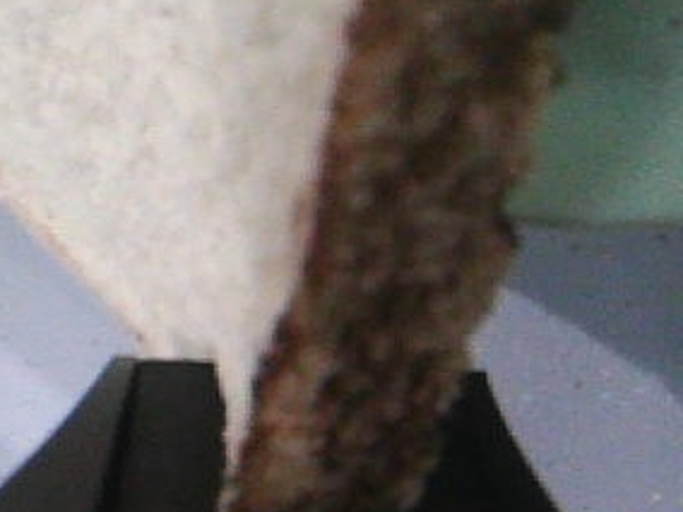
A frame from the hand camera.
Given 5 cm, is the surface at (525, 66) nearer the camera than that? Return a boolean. false
